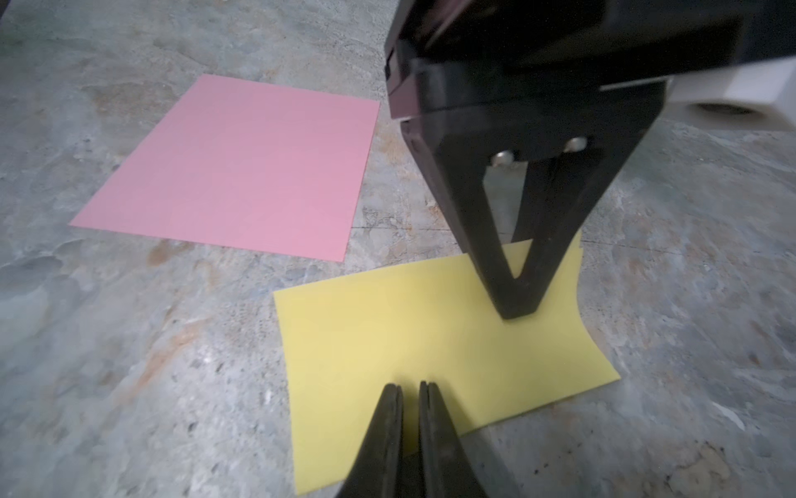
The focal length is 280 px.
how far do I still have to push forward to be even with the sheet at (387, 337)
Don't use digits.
two centimetres

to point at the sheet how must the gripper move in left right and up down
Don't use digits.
one centimetre left, one centimetre up

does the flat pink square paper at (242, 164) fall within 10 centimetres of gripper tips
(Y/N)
N

